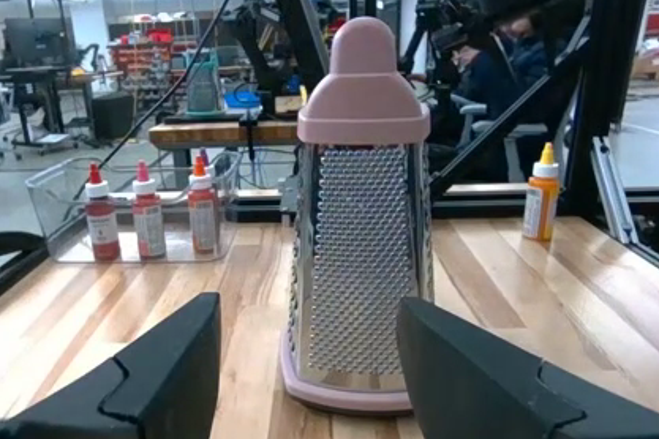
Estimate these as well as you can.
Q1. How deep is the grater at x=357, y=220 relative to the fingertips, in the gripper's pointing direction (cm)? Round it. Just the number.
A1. 21

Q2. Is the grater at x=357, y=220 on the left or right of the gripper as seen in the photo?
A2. right

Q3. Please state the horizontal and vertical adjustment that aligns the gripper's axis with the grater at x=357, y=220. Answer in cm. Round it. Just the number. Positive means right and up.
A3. (5, -4)

